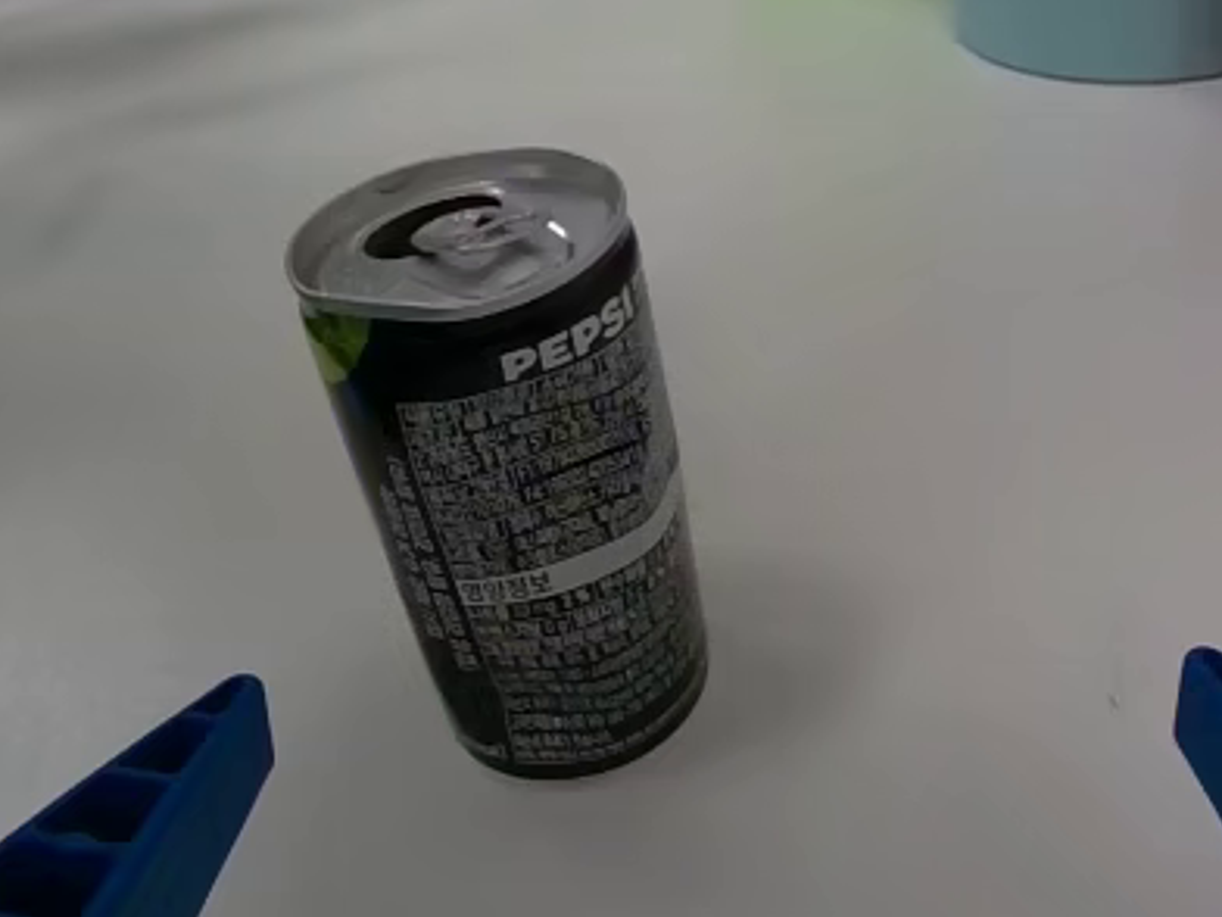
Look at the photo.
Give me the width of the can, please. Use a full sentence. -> A grasp on the can requires a jaw opening of about 5.1 centimetres.
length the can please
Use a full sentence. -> The true length of the can, not its pixel size, is 11.3 centimetres.
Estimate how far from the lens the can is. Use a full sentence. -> The camera sees the can at a depth of 18.7 centimetres.
